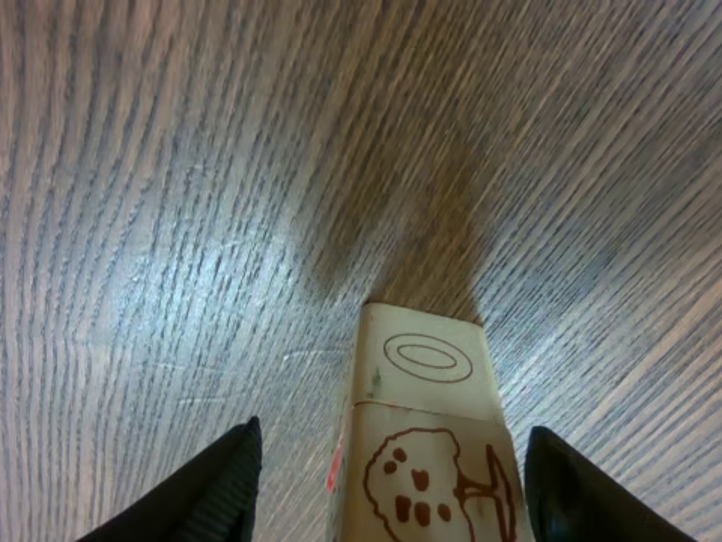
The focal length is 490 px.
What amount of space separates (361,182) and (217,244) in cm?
3.5

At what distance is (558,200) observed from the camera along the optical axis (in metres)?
0.097

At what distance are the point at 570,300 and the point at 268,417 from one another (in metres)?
0.087

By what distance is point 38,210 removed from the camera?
10.8 centimetres

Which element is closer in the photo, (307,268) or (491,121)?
(491,121)

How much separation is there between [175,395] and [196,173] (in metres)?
0.067

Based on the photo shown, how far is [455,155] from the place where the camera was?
0.094 meters

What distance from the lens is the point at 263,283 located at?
114mm

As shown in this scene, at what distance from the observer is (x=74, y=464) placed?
158 millimetres

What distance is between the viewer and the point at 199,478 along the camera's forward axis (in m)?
0.072

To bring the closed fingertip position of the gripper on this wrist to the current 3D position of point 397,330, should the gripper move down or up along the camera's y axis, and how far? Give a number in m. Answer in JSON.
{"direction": "up", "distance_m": 0.022}

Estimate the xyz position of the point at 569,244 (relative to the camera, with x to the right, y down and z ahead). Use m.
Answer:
(0.045, -0.006, 0.102)

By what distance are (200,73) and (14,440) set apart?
0.433ft

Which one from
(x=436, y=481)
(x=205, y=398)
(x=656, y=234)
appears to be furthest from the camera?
(x=205, y=398)

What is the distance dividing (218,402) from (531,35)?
0.117 m

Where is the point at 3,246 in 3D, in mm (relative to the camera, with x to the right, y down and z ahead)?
(-80, -6, 114)

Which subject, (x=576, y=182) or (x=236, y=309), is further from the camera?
(x=236, y=309)

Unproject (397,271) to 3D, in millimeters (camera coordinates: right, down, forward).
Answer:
(8, 0, 109)

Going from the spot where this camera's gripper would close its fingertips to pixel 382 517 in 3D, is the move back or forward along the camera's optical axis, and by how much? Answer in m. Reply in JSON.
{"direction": "back", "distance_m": 0.022}

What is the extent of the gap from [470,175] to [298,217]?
0.120 feet

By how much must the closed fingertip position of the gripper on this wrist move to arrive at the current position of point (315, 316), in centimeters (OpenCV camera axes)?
(-1.7, -2.4, 2.4)

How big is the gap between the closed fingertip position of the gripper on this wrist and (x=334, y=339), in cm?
3.5

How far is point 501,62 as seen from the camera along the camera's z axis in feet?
0.276

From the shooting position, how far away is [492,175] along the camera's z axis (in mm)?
95

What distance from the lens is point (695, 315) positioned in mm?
110

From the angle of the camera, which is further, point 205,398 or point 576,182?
point 205,398

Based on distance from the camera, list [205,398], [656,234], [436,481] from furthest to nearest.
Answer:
1. [205,398]
2. [656,234]
3. [436,481]
